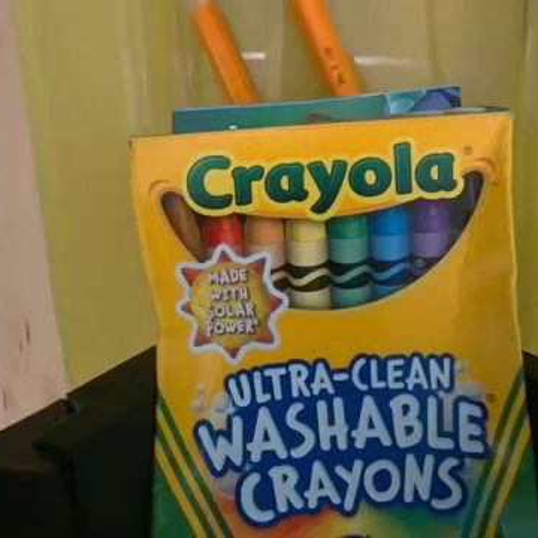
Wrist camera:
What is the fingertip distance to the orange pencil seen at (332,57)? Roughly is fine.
0.07 m

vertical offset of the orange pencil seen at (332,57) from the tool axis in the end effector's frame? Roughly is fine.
0.06 m up

